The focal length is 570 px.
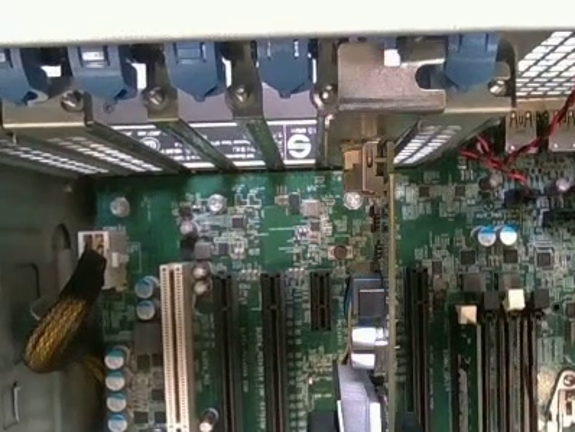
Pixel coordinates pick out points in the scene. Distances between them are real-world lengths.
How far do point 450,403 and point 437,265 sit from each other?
0.061 m

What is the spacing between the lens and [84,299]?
0.609 ft

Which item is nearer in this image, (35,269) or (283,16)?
(283,16)

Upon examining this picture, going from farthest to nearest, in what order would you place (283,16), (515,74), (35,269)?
(35,269), (515,74), (283,16)

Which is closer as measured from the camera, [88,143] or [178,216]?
[88,143]

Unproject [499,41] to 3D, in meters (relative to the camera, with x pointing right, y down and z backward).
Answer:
(0.045, -0.037, -0.122)

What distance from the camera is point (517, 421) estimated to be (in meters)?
0.236

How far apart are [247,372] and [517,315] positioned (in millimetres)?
117

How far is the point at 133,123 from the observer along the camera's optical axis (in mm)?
149

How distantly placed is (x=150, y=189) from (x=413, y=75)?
5.88 inches

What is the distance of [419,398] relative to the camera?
0.239 meters

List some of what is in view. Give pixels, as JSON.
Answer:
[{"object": "gpu", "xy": [360, 335]}]

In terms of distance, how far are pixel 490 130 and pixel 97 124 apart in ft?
0.508

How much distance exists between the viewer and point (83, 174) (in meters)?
0.236

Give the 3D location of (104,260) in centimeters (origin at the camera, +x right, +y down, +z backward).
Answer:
(-6.6, 1.6, -20.9)

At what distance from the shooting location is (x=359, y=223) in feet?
0.804

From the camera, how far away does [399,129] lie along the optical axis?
0.147 meters

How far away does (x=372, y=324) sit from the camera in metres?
0.145
